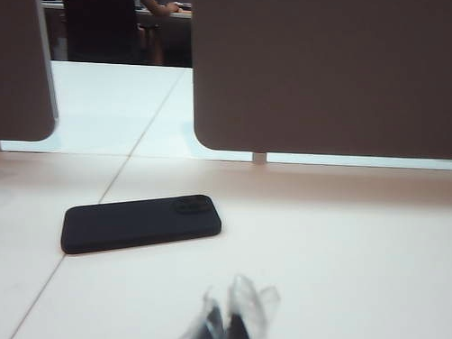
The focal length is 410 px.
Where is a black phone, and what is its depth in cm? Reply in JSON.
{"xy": [114, 225], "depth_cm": 43.4}
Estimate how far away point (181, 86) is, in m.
1.062
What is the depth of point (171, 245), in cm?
42.6
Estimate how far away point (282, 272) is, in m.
0.397
